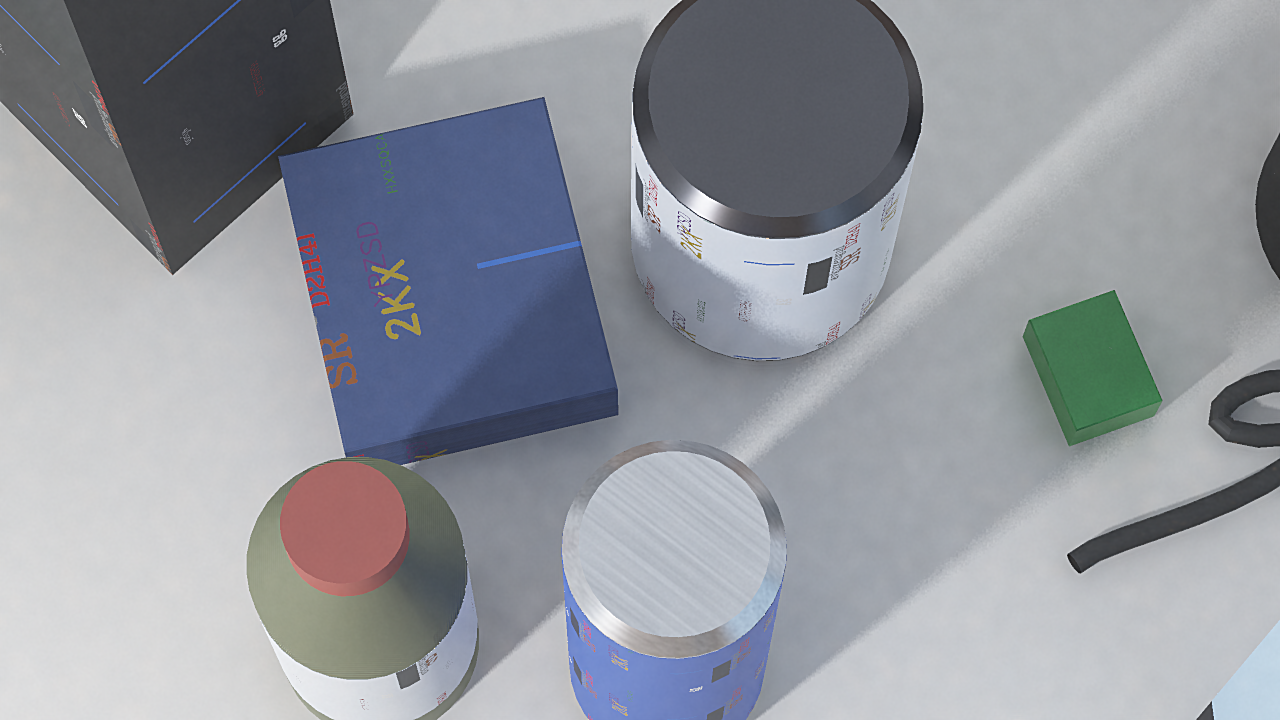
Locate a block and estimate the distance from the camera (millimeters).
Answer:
(1092, 368), 906 millimeters

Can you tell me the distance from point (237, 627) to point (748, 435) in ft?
0.496

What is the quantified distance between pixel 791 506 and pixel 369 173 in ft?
0.490

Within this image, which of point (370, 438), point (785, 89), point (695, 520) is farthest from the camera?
point (370, 438)

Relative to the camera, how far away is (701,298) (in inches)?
34.68

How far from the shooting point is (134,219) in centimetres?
90.8

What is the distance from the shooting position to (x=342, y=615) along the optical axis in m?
0.793

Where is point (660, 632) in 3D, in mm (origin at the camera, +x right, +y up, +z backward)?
(5, -63, -762)

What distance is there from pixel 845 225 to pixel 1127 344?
0.122 m

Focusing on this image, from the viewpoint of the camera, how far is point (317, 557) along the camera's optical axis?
2.541 feet

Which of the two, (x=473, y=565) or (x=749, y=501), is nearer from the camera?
(x=749, y=501)

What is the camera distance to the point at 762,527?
2.524 ft

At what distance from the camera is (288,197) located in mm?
910

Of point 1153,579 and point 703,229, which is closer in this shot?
point 703,229

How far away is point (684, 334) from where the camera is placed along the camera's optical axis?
91.8 centimetres

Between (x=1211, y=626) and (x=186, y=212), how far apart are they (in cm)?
30.4

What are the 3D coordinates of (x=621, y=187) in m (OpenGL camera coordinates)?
(-0.005, 0.049, -0.938)

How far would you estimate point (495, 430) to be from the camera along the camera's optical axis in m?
0.902
